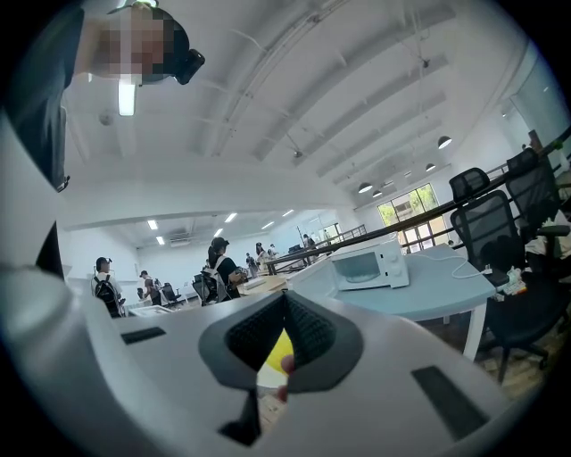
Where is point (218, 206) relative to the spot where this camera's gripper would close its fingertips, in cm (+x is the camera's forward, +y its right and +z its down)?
(232.5, -130.5, -43.9)

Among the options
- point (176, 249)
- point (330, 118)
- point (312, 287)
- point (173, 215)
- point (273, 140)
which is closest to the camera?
point (312, 287)

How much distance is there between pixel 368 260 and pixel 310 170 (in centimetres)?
474.8

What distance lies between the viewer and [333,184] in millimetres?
5975

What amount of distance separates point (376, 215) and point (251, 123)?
5.88 meters

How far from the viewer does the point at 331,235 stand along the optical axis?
5301mm

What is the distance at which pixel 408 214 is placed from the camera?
4.74 meters

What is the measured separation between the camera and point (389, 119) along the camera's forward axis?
2903 mm

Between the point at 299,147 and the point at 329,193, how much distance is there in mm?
2491

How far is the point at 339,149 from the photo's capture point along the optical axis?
400.8cm

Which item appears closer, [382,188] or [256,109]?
[256,109]

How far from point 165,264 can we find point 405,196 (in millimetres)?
11098

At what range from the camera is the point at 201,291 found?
2.24 meters

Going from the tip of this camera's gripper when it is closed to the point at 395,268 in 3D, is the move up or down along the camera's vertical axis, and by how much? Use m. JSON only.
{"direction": "down", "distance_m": 0.153}

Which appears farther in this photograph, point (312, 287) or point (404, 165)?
point (404, 165)

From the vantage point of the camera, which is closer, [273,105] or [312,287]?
[312,287]

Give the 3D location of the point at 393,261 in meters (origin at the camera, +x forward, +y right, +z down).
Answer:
(0.555, 0.527, 0.170)

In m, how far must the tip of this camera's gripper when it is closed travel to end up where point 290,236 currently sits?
5.22

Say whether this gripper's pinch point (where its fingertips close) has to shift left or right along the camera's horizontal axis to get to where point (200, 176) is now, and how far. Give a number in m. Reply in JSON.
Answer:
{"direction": "left", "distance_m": 1.694}

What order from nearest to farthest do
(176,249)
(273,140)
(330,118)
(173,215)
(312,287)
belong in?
(312,287) < (173,215) < (273,140) < (330,118) < (176,249)

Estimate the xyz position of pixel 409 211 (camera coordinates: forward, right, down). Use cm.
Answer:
(472.2, 540.8, -64.5)

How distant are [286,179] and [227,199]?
2.10 m

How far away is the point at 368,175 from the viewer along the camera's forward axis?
5.78m

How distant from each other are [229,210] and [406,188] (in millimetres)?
7064

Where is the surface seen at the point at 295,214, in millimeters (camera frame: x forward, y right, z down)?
(5484, 392, -490)

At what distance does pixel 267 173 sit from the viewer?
3589mm

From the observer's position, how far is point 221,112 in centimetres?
165.4
